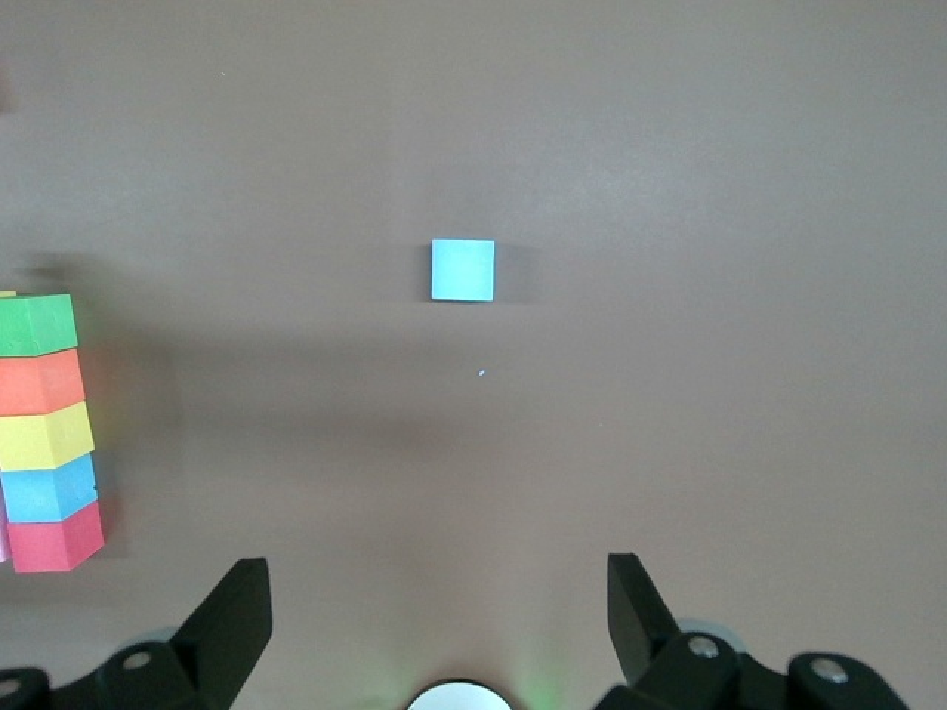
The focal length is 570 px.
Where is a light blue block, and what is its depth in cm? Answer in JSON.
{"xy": [462, 262], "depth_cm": 55.6}
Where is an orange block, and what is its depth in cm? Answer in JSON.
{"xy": [37, 385], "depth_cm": 58.4}
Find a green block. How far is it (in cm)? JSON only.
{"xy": [37, 324], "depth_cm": 58.0}
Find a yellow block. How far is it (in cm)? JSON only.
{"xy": [51, 440], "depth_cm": 60.2}
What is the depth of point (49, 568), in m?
0.62
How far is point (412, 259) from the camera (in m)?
0.61
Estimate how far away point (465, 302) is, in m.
0.62
